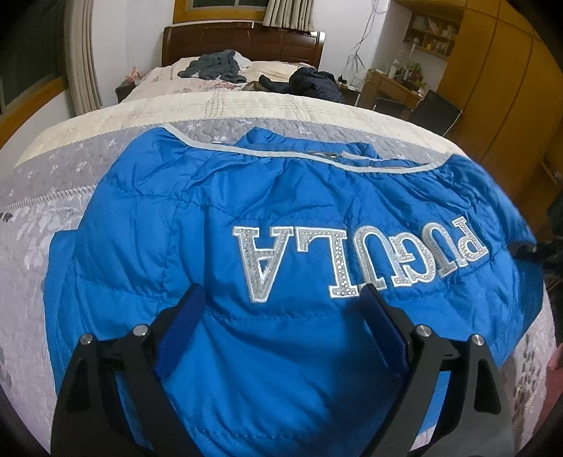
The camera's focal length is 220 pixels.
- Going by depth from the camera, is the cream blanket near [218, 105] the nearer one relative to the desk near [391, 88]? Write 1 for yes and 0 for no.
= 1
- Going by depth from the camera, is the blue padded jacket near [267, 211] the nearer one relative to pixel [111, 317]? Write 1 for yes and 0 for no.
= 0
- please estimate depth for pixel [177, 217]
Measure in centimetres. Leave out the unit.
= 12.4
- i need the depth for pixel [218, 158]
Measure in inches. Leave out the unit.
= 6.7
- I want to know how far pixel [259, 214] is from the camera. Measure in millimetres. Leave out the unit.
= 140
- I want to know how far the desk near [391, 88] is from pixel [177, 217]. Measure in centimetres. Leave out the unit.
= 272.5
